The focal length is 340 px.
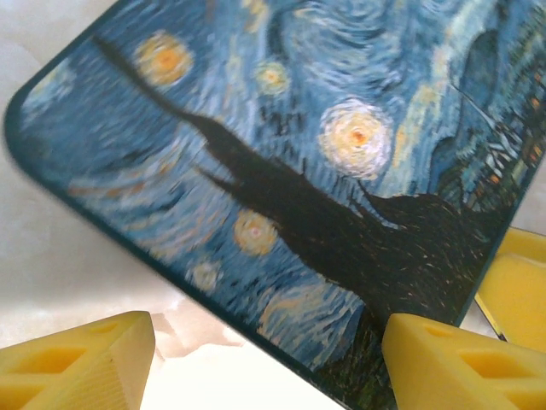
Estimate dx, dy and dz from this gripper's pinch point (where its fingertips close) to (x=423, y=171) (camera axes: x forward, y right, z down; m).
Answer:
(0.006, 0.046, -0.045)

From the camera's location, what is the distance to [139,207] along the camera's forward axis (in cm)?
7.8

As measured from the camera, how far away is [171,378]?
0.472 feet

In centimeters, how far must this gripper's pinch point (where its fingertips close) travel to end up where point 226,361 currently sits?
7.0

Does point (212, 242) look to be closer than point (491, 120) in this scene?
Yes

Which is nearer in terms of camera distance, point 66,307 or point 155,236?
point 155,236

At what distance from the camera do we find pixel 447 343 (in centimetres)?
7.3

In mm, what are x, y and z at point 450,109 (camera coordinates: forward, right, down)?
(105, 58, -31)

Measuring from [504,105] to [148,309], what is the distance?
0.510 ft

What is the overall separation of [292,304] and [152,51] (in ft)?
0.235

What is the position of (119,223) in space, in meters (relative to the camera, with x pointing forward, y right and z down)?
(0.076, -0.034, 0.004)

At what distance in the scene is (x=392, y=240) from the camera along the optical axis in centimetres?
9.5

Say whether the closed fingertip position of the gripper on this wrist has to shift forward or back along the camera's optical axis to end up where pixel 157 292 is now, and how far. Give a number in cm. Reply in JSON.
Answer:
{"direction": "forward", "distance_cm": 5.1}

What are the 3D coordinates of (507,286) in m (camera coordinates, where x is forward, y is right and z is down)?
(0.101, 0.073, 0.024)

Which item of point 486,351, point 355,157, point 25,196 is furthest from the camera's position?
point 25,196

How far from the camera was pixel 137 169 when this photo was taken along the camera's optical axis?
78mm

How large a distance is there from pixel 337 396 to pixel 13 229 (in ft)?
0.437

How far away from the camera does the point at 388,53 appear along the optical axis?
0.329ft

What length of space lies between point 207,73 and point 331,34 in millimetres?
38

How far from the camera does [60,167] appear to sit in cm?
7.4

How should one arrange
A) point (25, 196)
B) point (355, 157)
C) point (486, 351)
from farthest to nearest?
point (25, 196) > point (355, 157) > point (486, 351)

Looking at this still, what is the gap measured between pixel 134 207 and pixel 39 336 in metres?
0.095

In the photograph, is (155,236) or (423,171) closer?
(155,236)

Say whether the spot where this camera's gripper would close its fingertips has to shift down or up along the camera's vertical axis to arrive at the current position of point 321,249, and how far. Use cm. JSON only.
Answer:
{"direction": "up", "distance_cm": 2.3}

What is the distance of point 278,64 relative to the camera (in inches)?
3.54

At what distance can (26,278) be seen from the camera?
13.1cm

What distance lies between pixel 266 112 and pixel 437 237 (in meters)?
0.062
